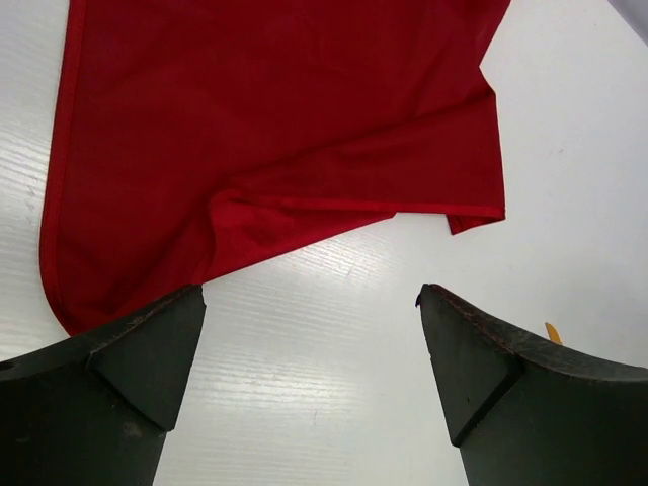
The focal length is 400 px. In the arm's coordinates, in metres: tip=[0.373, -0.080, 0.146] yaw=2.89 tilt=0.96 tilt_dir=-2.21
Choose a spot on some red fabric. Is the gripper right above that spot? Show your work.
Red fabric: pixel (233, 132)
Going straight down, the gripper lands at: (226, 268)
Offset right in the image: about 0.005 m
Offset up in the image: about 0.091 m
Image right, in the arm's axes = (cos(yaw), sin(yaw)) = (cos(2.89), sin(2.89)) = (-0.969, 0.249)
Image up, in the arm's axes = (-sin(yaw), cos(yaw)) = (-0.249, -0.969)
Move = offset right * image right + offset up * image up = 0.005 * (-0.969, 0.249) + 0.091 * (-0.249, -0.969) = (-0.028, -0.087) m
New position = tip + move = (0.373, -0.080) + (-0.028, -0.087) = (0.345, -0.167) m
Distance to move = sqrt((-0.028)^2 + (-0.087)^2) = 0.091 m
Lined up (within 0.02 m)? 0.091 >= 0.02, so no
